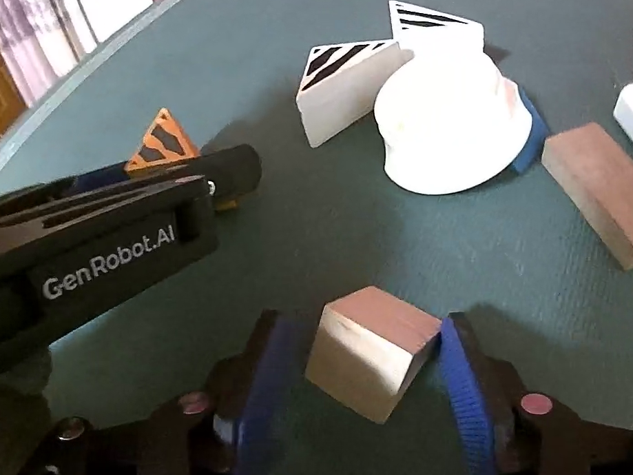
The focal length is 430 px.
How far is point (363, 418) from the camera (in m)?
0.117
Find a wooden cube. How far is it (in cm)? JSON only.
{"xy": [370, 362], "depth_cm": 11.2}
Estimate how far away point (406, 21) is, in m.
0.194
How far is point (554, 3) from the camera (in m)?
0.251
